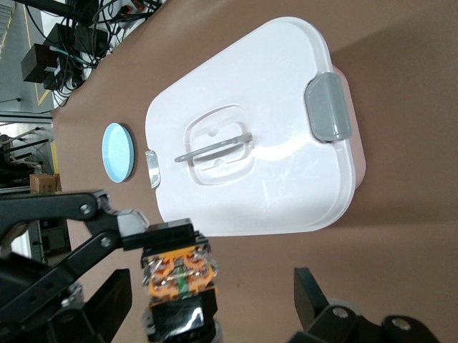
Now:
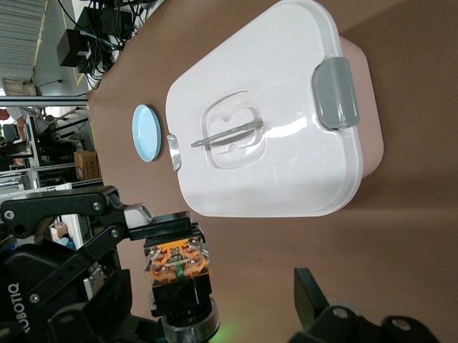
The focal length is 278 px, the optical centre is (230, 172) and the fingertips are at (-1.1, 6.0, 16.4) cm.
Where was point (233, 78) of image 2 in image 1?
[221, 93]
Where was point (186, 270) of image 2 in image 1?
[191, 284]
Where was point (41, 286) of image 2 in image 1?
[7, 310]
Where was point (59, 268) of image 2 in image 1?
[32, 286]
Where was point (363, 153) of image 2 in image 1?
[353, 168]
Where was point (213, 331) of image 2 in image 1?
out of view
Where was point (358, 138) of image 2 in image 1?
[351, 151]
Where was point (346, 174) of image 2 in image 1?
[340, 186]
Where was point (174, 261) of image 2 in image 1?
[177, 273]
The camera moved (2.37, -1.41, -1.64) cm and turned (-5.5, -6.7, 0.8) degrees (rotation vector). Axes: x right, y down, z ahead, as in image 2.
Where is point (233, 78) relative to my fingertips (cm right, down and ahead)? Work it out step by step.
Same point in image 1: (221, 93)
Lens distortion: small
Without the rotation = (221, 93) rotated by (5.5, 6.7, -0.8) degrees = (252, 63)
Parallax in x = 252 - 233 = 19 px
Pixels from centre = 252 - 230 = 22 px
Depth = (focal length × move right - pixels from centre × move ahead) / parallax = (278 × 2.37 - 22 × (-1.64)) / 19 = (658.86 - (-36.08)) / 19 = 694.94 / 19 = 36.6 cm
Right of the camera = (x - centre x) × depth / focal length = (233 - 230) × 36.6 / 278 = 0.4 cm
Down from the camera = (y - centre y) × depth / focal length = (78 - 172) × 36.6 / 278 = -12.4 cm
From the fingertips = (right, down, depth) - fingertips = (0.4, -12.4, 36.6) - (-1.1, 6.0, 16.4) = (1.5, -18.4, 20.2) cm
Is that point where the fingertips would close? no
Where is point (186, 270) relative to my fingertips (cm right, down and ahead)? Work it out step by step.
Same point in image 1: (191, 284)
Lens distortion: small
Without the rotation = (191, 284) rotated by (5.5, 6.7, -0.8) degrees = (226, 253)
Parallax in x = 226 - 186 = 40 px
Pixels from centre = 226 - 230 = -4 px
Depth = (focal length × move right - pixels from centre × move ahead) / parallax = (278 × 2.37 - (-4) × (-1.64)) / 40 = (658.86 - 6.56) / 40 = 652.3 / 40 = 16.3 cm
Right of the camera = (x - centre x) × depth / focal length = (186 - 230) × 16.3 / 278 = -2.6 cm
Down from the camera = (y - centre y) × depth / focal length = (270 - 172) × 16.3 / 278 = 5.7 cm
From the fingertips = (right, down, depth) - fingertips = (-2.6, 5.7, 16.3) - (-1.1, 6.0, 16.4) = (-1.5, -0.3, -0.1) cm
Is that point where the fingertips would close? yes
